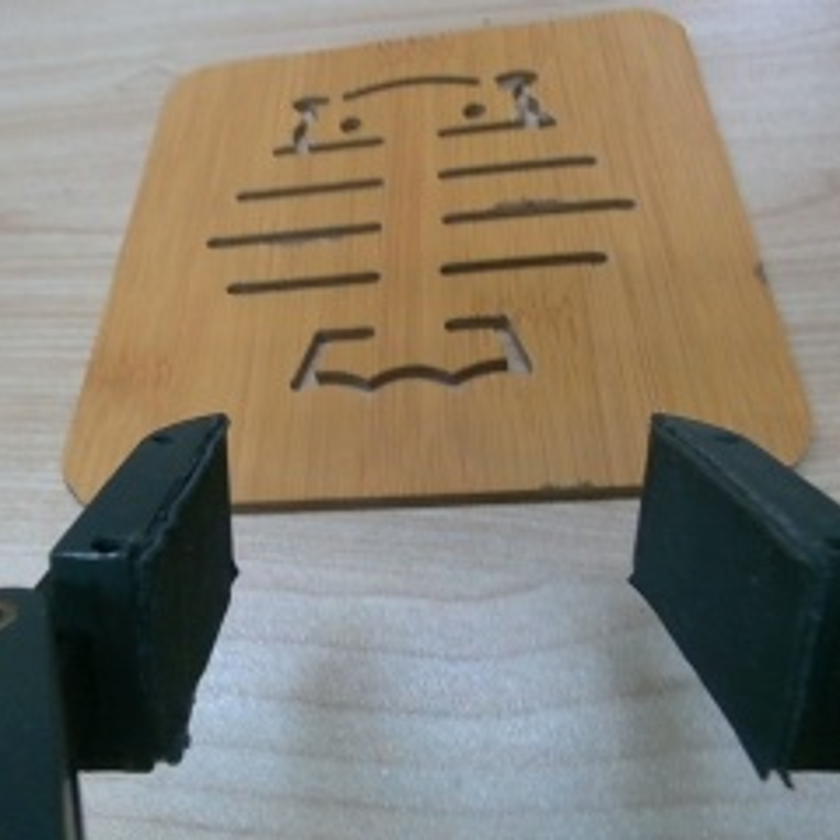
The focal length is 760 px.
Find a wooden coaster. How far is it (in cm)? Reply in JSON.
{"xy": [439, 271], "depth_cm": 16.5}
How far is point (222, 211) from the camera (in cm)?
18.6
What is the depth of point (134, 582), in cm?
6.8
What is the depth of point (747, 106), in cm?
18.0
